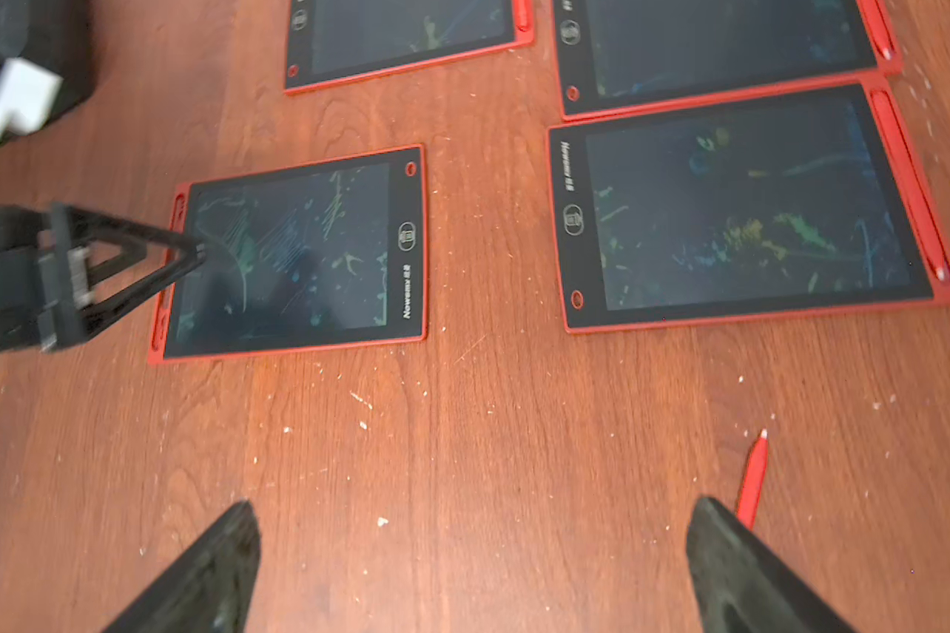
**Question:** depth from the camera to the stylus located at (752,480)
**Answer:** 27.5 cm

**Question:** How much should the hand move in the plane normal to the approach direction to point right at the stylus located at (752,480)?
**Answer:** 15.0 cm to the right and 14.3 cm down

